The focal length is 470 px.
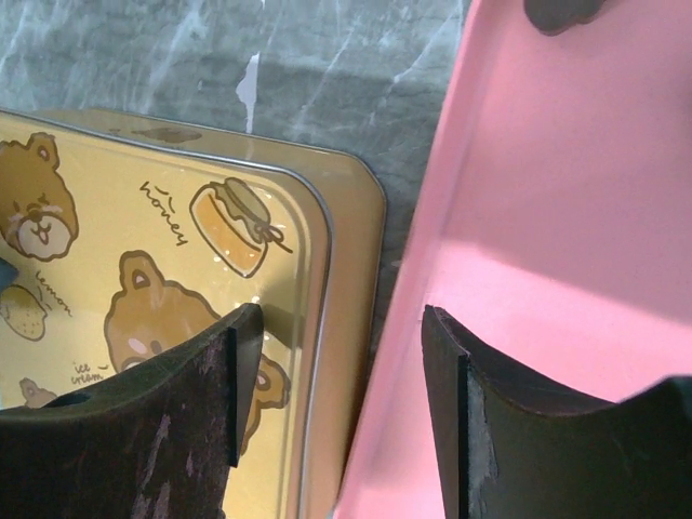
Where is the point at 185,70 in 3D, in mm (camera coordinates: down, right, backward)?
(-84, -72, -211)

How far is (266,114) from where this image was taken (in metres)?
0.199

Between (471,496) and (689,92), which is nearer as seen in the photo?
(471,496)

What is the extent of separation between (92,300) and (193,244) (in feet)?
0.218

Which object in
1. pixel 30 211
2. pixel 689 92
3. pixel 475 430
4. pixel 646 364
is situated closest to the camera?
pixel 475 430

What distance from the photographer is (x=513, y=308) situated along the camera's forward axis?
0.572 feet

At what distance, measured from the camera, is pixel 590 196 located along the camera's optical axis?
151 mm

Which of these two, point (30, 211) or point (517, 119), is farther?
point (30, 211)

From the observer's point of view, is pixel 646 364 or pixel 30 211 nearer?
pixel 646 364

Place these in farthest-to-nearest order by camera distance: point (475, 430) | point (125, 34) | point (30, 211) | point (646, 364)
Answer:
1. point (125, 34)
2. point (30, 211)
3. point (646, 364)
4. point (475, 430)

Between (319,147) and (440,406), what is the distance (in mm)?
119

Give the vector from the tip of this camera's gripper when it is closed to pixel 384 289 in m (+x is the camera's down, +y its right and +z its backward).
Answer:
(-0.005, 0.017, -0.050)

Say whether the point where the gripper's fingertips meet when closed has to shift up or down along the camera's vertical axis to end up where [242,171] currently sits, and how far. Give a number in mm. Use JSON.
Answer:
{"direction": "up", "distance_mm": 45}

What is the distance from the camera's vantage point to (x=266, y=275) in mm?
147

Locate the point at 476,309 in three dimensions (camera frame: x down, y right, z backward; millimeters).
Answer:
(20, 51, -181)

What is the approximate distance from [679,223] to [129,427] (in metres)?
0.158

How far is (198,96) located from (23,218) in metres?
0.089

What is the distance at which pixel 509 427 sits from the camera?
61mm

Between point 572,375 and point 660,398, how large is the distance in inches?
6.04

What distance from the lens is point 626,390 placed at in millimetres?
165

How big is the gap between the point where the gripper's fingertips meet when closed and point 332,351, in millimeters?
23

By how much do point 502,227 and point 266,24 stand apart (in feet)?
0.398

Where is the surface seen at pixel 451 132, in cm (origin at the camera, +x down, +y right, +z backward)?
(-4.4, 3.7, -16.3)

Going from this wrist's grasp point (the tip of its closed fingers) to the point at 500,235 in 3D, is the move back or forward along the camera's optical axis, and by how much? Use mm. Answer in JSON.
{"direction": "forward", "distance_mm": 19}

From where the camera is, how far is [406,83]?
169mm

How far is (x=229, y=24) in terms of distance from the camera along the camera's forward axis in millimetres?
193

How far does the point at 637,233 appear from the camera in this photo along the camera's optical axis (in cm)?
14.8
